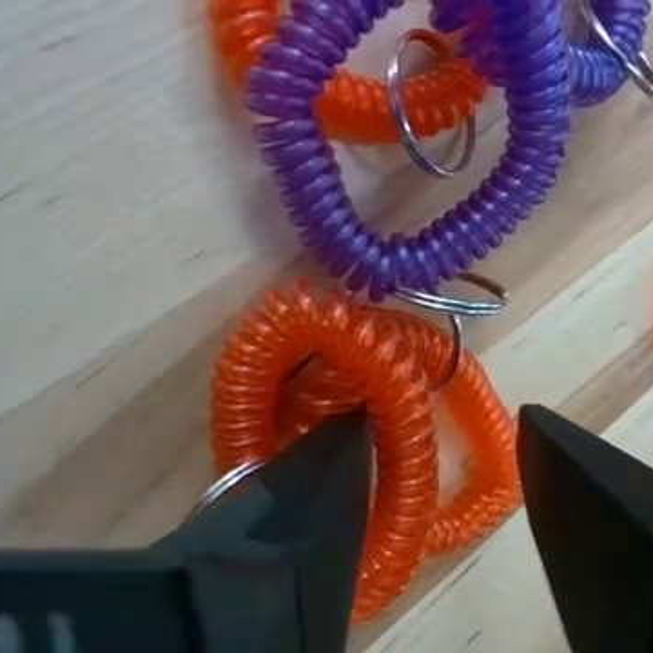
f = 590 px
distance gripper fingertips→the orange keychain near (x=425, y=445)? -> Something like 0.5 in.
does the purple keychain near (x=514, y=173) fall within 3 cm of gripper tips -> no
